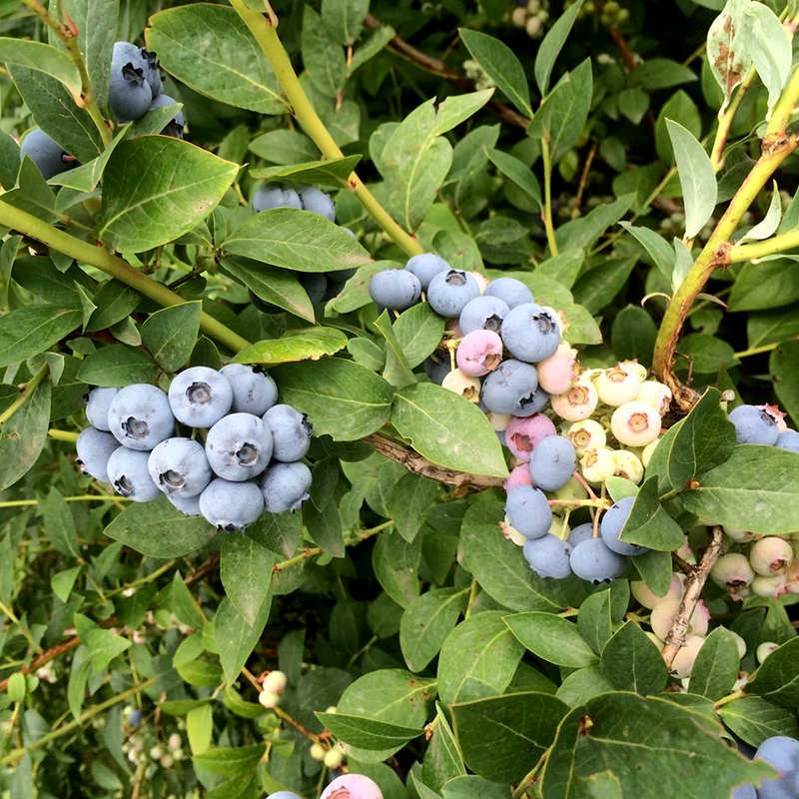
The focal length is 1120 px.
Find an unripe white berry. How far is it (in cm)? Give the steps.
Position in the image: (635, 423)
Opposite edges: (610, 421), (659, 425)
Size in the image = sqrt((659 - 610)**2 + (425 - 421)**2) = 49 px
Actual size ~ 1.3 cm
Distance from the camera = focal length * actual size / size in the image = 1120 * 1.3 / 49 = 29.7 cm
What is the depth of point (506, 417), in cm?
30.1
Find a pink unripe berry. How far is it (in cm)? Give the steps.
Position in the image: (670, 614)
Opposite edges: (649, 617), (709, 618)
Size in the image = sqrt((709 - 649)**2 + (618 - 617)**2) = 60 px
Actual size ~ 1.5 cm
Distance from the camera = focal length * actual size / size in the image = 1120 * 1.5 / 60 = 28.0 cm
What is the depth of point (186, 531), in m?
0.293
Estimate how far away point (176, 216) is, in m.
0.256
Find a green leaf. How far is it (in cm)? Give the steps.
Position in the image: (296, 242)
Opposite edges: (232, 234), (368, 254)
Size in the image = sqrt((368 - 232)**2 + (254 - 234)**2) = 137 px
Actual size ~ 3.4 cm
Distance from the camera = focal length * actual size / size in the image = 1120 * 3.4 / 137 = 27.8 cm
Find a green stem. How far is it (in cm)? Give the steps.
Position in the image: (547, 197)
Opposite edges: (544, 137), (551, 254)
Size in the image = sqrt((551 - 544)**2 + (254 - 137)**2) = 117 px
Actual size ~ 4.2 cm
Distance from the camera = focal length * actual size / size in the image = 1120 * 4.2 / 117 = 40.2 cm
